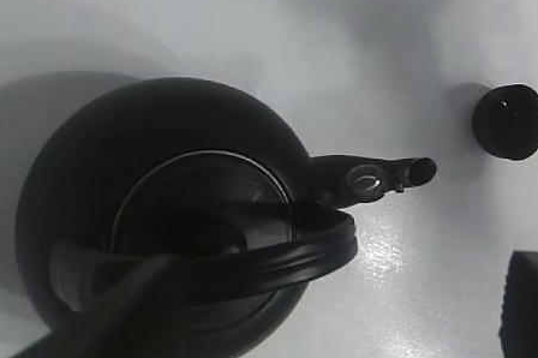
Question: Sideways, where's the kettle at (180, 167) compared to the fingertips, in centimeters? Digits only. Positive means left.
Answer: +6.0

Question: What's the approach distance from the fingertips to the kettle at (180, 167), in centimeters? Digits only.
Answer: 10.7

